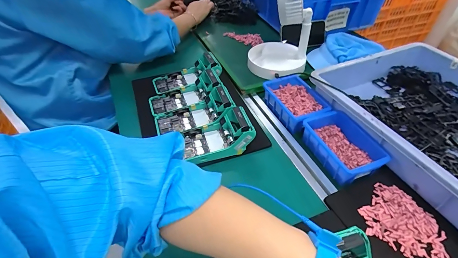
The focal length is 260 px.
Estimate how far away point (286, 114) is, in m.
0.584
